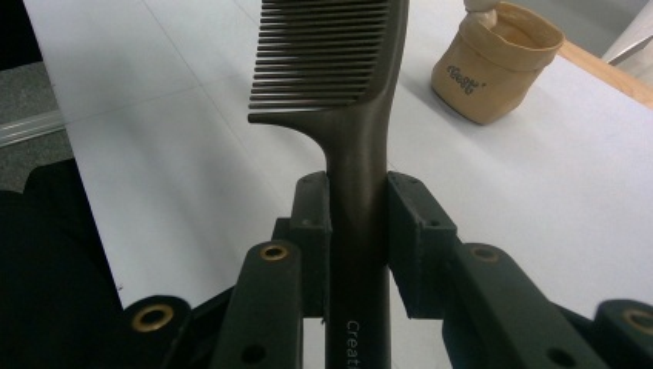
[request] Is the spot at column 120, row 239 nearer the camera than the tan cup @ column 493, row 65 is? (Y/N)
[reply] Y
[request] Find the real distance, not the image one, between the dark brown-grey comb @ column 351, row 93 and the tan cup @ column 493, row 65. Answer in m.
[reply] roughly 0.23 metres
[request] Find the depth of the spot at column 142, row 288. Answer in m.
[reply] roughly 0.19 metres
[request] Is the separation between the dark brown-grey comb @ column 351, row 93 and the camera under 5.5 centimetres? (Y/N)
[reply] N
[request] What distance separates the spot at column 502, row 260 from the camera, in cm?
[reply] roughly 7 centimetres
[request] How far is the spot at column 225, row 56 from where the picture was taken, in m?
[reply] roughly 0.33 metres
